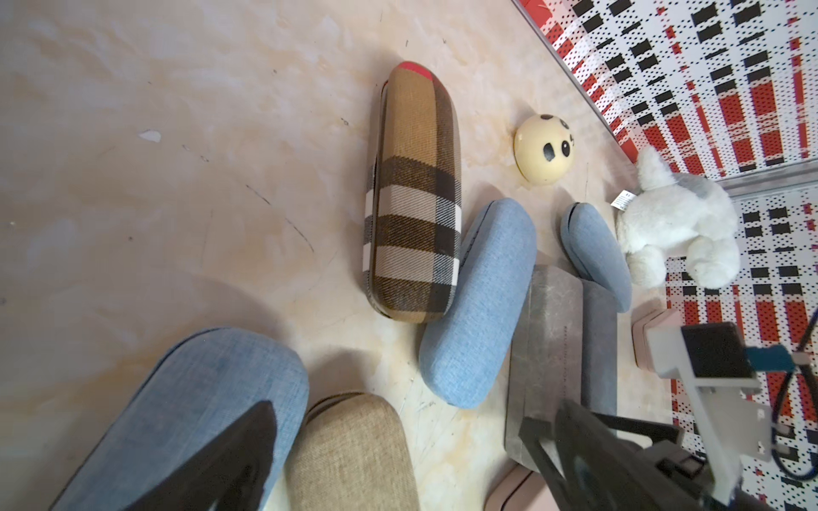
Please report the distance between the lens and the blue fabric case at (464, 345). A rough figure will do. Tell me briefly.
0.18 m from the camera.
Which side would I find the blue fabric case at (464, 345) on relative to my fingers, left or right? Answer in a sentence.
I'd say right.
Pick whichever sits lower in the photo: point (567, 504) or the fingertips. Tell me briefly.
Point (567, 504) is lower in the photo.
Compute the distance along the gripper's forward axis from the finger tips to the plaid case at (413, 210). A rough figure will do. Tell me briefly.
0.09 m or so.
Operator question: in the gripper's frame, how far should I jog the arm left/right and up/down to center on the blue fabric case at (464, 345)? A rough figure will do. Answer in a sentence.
Aligning the claw with the blue fabric case at (464, 345) in the gripper frame takes 0.03 m right and 0.04 m down.
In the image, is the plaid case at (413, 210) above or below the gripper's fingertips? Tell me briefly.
The plaid case at (413, 210) appears above the gripper's fingertips in the image.
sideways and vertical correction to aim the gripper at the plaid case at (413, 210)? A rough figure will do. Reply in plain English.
0.00 m right and 0.03 m up to line up with the plaid case at (413, 210).
